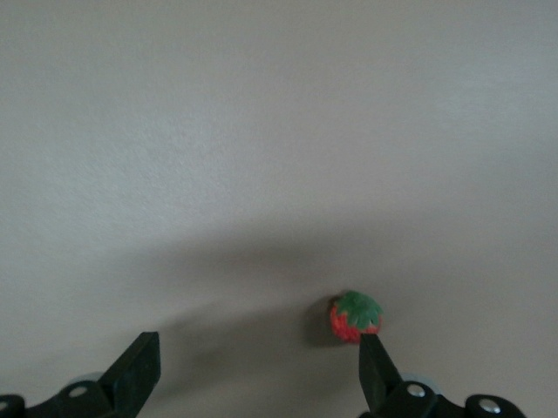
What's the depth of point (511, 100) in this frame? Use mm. 248 mm
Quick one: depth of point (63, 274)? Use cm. 19.3 cm
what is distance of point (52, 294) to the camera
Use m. 0.192 m
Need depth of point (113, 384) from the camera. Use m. 0.113 m
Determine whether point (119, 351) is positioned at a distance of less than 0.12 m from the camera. no
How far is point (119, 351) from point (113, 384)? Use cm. 9.8 cm
